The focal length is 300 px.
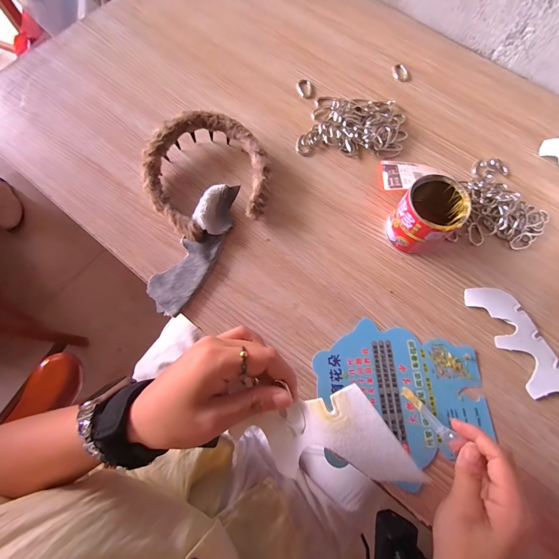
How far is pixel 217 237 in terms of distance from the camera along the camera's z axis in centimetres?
35.3

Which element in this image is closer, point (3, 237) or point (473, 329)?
point (473, 329)

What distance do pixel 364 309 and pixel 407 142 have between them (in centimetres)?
25.0

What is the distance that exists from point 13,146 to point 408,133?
0.552 meters

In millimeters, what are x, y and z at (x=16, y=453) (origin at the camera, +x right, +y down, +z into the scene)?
(-205, 136, 231)

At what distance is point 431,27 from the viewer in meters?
0.492

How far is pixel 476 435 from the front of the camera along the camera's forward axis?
0.857 feet

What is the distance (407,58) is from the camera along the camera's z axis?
0.468 meters

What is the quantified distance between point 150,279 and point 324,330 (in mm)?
206

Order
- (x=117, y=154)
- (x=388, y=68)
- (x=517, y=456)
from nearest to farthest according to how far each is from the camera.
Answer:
(x=517, y=456), (x=117, y=154), (x=388, y=68)

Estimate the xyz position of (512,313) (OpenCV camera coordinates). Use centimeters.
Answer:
(26.5, 3.9, 33.7)

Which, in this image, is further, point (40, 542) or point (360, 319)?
point (360, 319)

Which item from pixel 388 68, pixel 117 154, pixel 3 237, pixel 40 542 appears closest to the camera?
pixel 40 542

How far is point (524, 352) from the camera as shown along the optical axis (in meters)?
0.327

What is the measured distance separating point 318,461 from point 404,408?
213 millimetres

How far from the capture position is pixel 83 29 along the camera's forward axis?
473 mm

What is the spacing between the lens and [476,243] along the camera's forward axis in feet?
1.206

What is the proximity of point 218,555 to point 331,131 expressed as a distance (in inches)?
18.75

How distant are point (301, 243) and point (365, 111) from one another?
22.3 centimetres

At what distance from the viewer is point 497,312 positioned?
13.24 inches

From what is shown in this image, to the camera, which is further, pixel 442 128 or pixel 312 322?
pixel 442 128

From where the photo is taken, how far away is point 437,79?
45.5cm

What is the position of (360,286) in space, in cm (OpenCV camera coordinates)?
(9.5, 0.8, 34.7)
